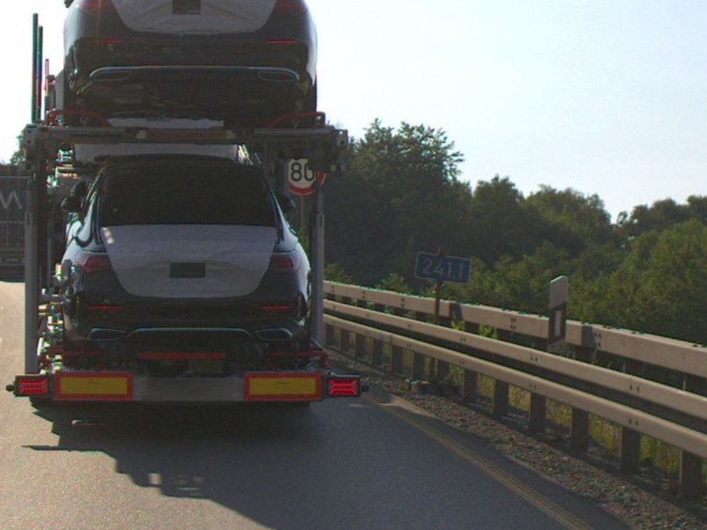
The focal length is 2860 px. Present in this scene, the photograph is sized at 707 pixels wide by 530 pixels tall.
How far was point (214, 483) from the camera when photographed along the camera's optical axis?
17.4 m

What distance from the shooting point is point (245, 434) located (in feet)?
69.8

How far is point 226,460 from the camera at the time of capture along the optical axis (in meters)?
19.5

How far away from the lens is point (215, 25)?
2018cm

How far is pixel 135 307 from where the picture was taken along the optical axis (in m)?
20.1

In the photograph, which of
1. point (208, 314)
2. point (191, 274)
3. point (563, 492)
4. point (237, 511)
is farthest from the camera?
point (208, 314)

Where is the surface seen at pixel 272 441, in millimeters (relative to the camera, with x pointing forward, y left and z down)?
(20823, 592, 1279)

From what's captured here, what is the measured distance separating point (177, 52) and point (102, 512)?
5.42 m

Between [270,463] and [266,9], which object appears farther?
[266,9]

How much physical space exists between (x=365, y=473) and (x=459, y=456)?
1.63 m

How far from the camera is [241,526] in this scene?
15.2 m

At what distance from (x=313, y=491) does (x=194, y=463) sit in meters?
2.05

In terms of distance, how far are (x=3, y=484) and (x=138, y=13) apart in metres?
4.24

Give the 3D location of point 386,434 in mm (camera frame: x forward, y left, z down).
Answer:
(21461, -244, 1259)

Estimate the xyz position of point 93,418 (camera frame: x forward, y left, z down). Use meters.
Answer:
(23.19, 2.11, 1.24)

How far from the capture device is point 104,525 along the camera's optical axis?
49.0 feet

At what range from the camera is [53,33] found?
24510 millimetres

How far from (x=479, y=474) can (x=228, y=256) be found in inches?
114

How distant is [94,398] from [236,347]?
2009mm

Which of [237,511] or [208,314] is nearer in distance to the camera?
[237,511]

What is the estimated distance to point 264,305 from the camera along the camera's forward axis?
22053 mm

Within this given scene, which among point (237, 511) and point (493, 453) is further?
point (493, 453)

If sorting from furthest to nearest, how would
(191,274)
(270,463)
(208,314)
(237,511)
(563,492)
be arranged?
(208,314) → (191,274) → (270,463) → (563,492) → (237,511)
